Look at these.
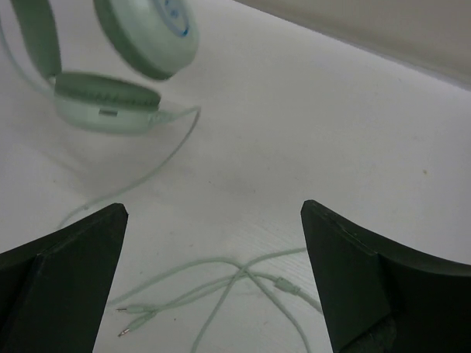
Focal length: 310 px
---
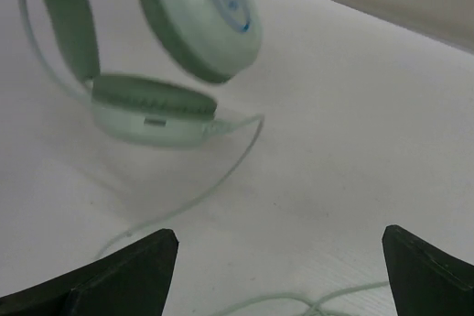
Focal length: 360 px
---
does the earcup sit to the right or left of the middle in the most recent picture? left
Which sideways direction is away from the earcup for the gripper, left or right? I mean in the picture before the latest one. right
